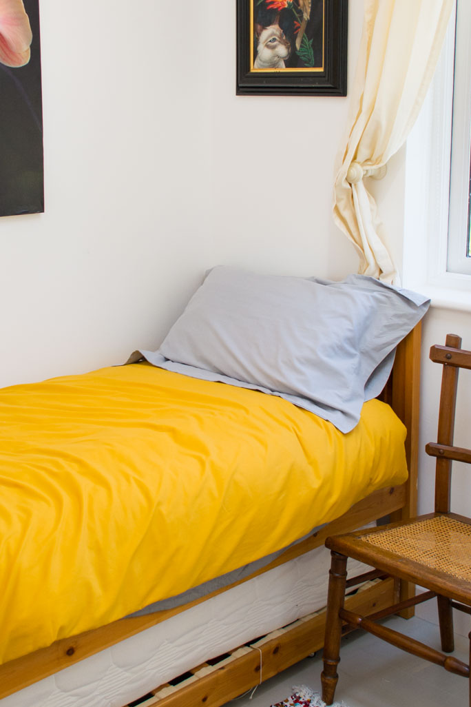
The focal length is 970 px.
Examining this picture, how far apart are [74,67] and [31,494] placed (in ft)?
4.68

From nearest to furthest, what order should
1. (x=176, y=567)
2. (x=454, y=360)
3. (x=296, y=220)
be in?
(x=176, y=567)
(x=454, y=360)
(x=296, y=220)

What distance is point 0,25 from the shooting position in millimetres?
2648

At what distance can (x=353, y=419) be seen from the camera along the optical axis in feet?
8.76

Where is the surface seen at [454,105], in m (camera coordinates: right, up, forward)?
(0.66, 0.75, 2.90)

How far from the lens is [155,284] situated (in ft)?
10.9

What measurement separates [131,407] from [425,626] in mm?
1141

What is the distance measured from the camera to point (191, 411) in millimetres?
2583

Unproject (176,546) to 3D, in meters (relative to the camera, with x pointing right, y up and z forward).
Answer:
(-0.13, -0.43, 2.21)

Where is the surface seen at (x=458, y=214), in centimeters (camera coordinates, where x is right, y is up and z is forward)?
(68, 42, 297)

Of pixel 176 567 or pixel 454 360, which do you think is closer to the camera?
pixel 176 567

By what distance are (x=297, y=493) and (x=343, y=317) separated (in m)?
0.59

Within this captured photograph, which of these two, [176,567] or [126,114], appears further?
[126,114]

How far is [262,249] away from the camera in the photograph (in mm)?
3328

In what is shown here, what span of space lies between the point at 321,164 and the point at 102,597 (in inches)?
64.2

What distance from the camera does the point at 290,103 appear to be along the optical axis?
314 cm

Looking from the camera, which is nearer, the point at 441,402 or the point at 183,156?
the point at 441,402

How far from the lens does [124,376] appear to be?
2.94 metres

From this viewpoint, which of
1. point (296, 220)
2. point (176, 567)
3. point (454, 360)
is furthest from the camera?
point (296, 220)

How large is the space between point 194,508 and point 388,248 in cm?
114

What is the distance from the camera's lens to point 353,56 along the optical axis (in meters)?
2.96

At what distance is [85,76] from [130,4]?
0.31 meters

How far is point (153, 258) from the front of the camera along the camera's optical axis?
3289mm
